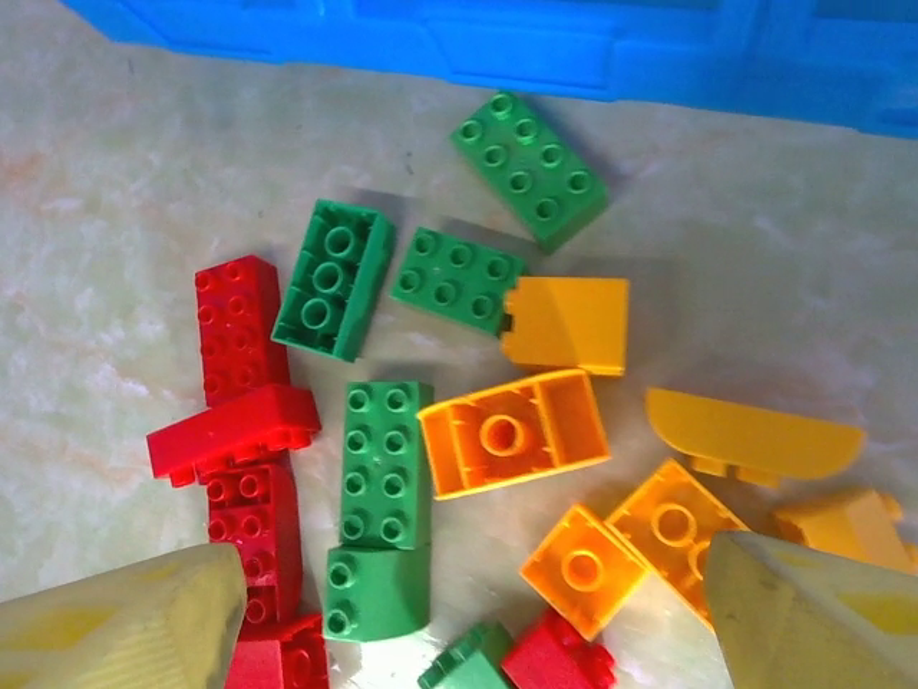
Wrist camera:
Prompt: If the image is covered over from the top downward, is the red lego seen at <237, 290> hidden before the green brick seen at <540, 178>?
Response: no

Prompt: After a quarter turn to the left, which edge would the blue tray seen at <818, 61> be closer to, the top or bottom?
Response: top

Prompt: The arm sets a ruler down so it separates the green brick seen at <540, 178> from the red lego seen at <237, 290>. Which side of the ruler is the green brick seen at <540, 178> on in the image, right or left?
Response: right

Prompt: If I drag the red lego seen at <237, 290> straight away from the green brick seen at <540, 178>, which way does it move in the image, right or left?
Response: left

Prompt: Turning the photo upside down by flipping it top to bottom, on which side would the blue tray seen at <818, 61> appear, right or left?
Response: right

